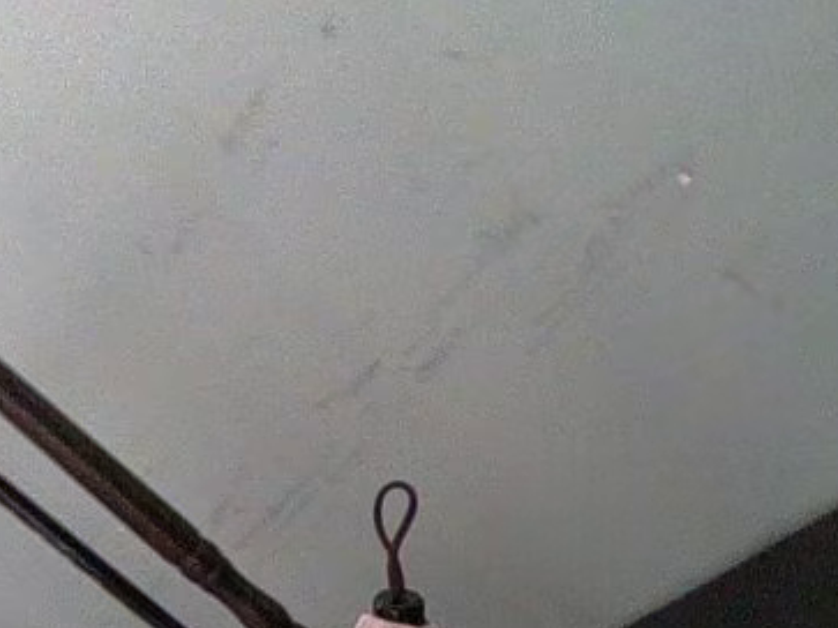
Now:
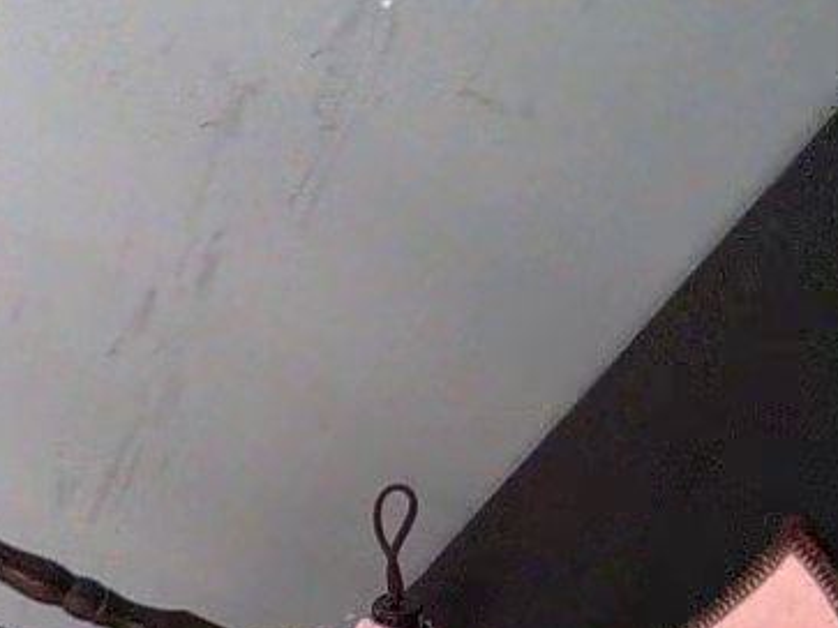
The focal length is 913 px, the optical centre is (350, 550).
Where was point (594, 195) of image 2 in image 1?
[813, 389]
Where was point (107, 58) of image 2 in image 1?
[417, 158]
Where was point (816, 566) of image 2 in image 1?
out of view
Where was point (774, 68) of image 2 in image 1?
out of view
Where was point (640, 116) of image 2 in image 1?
out of view
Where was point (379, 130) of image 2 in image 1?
[638, 282]
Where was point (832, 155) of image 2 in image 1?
out of view
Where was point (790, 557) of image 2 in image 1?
out of view
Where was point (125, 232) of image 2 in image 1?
[374, 306]
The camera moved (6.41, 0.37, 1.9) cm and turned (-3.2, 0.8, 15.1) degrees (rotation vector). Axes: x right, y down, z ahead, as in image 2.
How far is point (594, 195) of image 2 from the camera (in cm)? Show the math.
In image 1: (813, 389)
Lens distortion: small
With the camera's turn undone = (813, 389) rotated by (3.2, -0.8, -15.1) degrees = (739, 223)
Parallax in x = 739 - 594 = 145 px
Pixels from centre = 739 - 350 = 389 px
Depth = (focal length × move right - pixels from centre × move ahead) / parallax = (913 × 6.41 - 389 × 1.9) / 145 = (5852.33 - 739.1) / 145 = 5113.23 / 145 = 35.3 cm
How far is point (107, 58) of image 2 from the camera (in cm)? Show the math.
In image 1: (417, 158)
Lens distortion: small
With the camera's turn undone = (417, 158) rotated by (3.2, -0.8, -15.1) degrees = (292, 94)
Parallax in x = 292 - 107 = 185 px
Pixels from centre = 292 - 350 = -58 px
Depth = (focal length × move right - pixels from centre × move ahead) / parallax = (913 × 6.41 - (-58) × 1.9) / 185 = (5852.33 - (-110.2)) / 185 = 5962.53 / 185 = 32.2 cm
